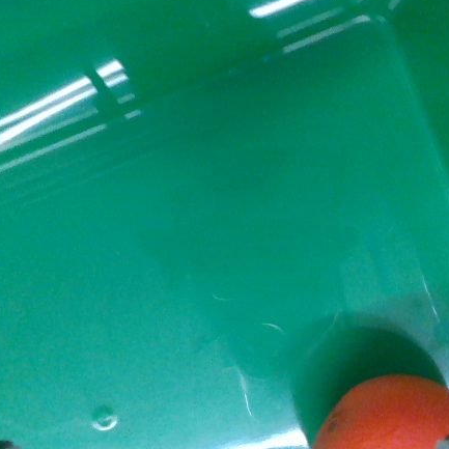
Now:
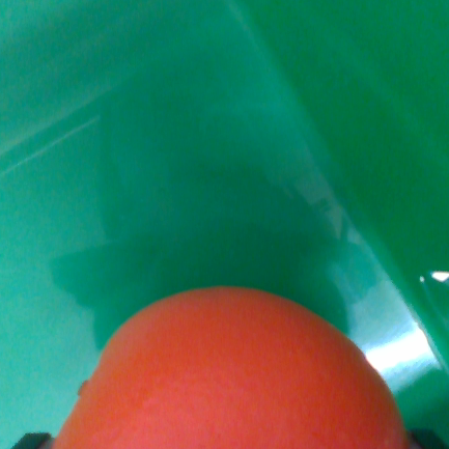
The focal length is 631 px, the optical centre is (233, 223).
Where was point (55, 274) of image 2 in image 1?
[293, 331]
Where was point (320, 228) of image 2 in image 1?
out of view
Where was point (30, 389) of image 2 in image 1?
[262, 404]
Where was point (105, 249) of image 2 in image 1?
[328, 320]
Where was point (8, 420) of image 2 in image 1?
[244, 422]
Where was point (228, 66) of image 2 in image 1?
[431, 216]
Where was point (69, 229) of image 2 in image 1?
[308, 303]
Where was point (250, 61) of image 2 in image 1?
[445, 215]
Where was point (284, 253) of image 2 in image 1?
[446, 341]
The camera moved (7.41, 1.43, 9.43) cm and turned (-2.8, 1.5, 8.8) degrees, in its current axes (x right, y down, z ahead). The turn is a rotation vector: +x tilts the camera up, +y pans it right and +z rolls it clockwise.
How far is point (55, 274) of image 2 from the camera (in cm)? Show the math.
In image 1: (293, 331)
Lens distortion: small
Without the rotation = (293, 331) rotated by (2.8, -1.5, -8.8) degrees = (289, 290)
Disparity in x = 289 - 55 = 234 px
Pixels from centre = 289 - 233 = 56 px
Depth = (focal length * move right - pixels from centre * move ahead) / disparity = (631 * 7.41 - 56 * 9.43) / 234 = (4675.71 - 528.08) / 234 = 4147.63 / 234 = 17.7 cm
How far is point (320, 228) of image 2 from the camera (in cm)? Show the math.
In image 1: out of view, so can't triangulate
Depth by eye ≈ 18.0 cm
